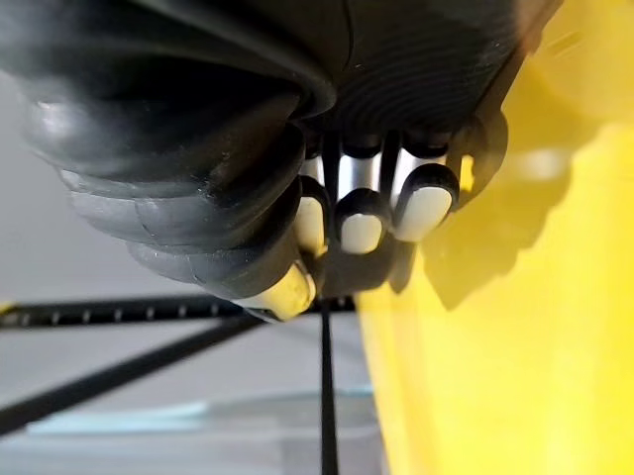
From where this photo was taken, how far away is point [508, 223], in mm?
About 125 millimetres
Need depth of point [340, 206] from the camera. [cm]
About 11.3 centimetres
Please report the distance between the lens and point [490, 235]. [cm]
About 13.5 centimetres
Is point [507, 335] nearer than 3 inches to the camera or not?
No
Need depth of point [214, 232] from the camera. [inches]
About 2.6 inches
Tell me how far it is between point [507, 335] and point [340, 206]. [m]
About 0.102 metres
